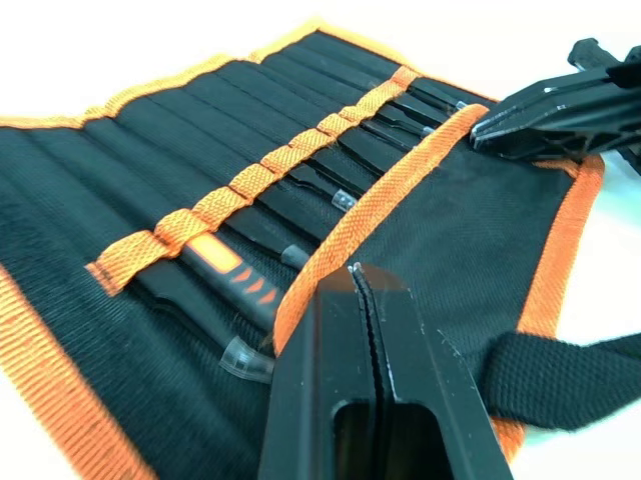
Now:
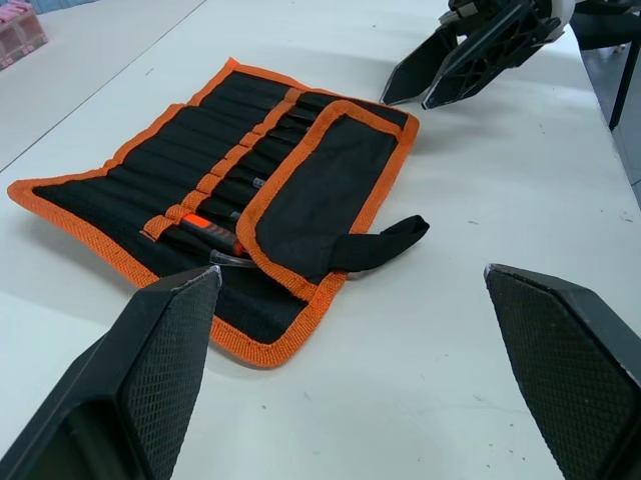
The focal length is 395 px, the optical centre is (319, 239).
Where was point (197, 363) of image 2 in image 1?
on the gripper
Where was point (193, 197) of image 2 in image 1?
[220, 200]
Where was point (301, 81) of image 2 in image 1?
[416, 62]
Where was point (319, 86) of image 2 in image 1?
[442, 74]
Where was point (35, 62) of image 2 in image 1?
out of view
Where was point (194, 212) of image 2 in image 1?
[215, 231]
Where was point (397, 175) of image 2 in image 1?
[579, 237]
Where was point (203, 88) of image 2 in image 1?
[270, 44]
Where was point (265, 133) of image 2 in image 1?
[359, 121]
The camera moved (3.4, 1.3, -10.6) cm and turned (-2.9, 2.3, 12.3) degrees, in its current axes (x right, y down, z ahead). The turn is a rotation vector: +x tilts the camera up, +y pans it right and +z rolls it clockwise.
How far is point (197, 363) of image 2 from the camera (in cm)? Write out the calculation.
In image 1: it moves with the camera, so can't triangulate
Depth by eye ≈ 8.5 cm
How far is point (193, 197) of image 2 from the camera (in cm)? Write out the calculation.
In image 1: (220, 200)
Lens distortion: small
With the camera's turn undone = (220, 200) rotated by (2.9, -2.3, -12.3) degrees = (194, 203)
Shift in y = 203 − 197 = 6 px, too small to triangulate
Depth by eye ≈ 21.9 cm
